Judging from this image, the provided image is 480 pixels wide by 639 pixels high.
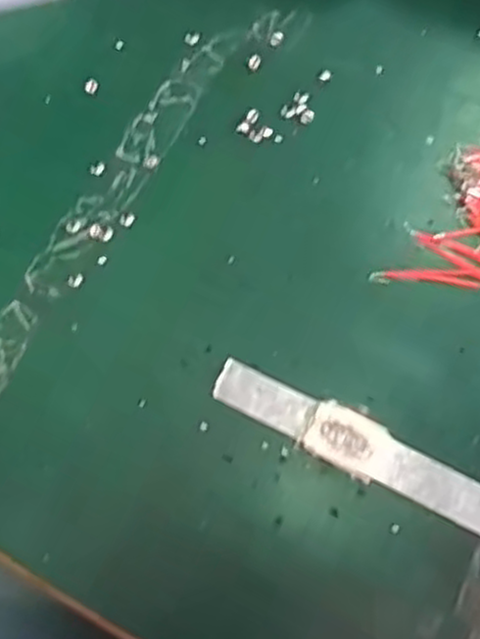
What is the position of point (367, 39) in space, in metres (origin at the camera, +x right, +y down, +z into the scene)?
(0.062, -0.140, 0.381)

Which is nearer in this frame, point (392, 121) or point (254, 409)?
point (254, 409)

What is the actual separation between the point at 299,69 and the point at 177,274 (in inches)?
4.77

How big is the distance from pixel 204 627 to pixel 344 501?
7.7 centimetres

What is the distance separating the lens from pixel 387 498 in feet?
1.052

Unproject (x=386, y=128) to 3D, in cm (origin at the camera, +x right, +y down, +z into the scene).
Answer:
(6.9, -9.2, 37.0)

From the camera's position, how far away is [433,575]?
31.3 cm

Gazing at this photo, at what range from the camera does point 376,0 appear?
38.8cm

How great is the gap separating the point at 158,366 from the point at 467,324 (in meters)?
0.136

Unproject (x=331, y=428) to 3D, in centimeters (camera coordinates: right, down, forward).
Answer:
(3.8, 4.6, 32.7)

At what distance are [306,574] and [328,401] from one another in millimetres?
71

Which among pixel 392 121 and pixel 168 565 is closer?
pixel 168 565

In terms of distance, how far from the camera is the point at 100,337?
1.119 ft

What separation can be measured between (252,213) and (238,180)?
18mm

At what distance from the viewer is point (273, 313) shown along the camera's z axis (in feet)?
1.143

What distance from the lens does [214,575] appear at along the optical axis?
316 mm

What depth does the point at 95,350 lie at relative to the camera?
33.9 centimetres

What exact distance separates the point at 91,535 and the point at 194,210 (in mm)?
154

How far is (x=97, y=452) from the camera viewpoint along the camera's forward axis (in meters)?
0.329

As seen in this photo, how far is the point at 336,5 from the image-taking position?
38.9cm

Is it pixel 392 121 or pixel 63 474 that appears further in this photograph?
pixel 392 121
